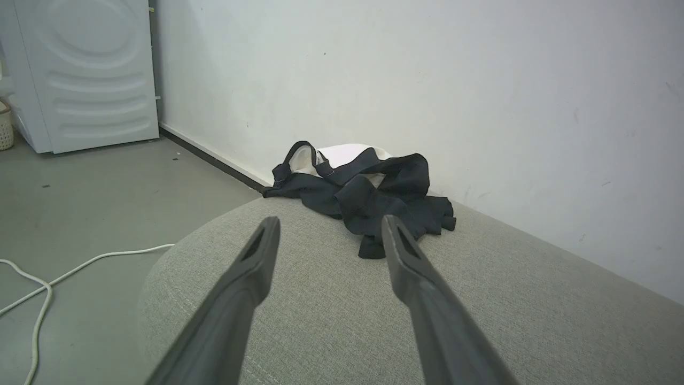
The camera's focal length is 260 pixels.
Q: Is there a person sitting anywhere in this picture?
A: No, nobody is there.
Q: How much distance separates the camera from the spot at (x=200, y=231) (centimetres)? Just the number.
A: 36.9
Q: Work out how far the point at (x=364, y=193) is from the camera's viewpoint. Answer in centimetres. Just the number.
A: 36.0
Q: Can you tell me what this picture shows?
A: Two dark gripper fingers reach over a grey fabric surface toward a crumpled pile of dark and white cloth by a white wall, with a white appliance and a pale cable on the floor to the left.
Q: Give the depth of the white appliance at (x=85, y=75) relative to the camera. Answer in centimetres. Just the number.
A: 101.9
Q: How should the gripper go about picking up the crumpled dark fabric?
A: Pinch a raised fold of the cloth gently and lift it slowly so it doesn't snag or slip.
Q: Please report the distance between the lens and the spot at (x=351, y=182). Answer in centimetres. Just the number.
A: 35.8
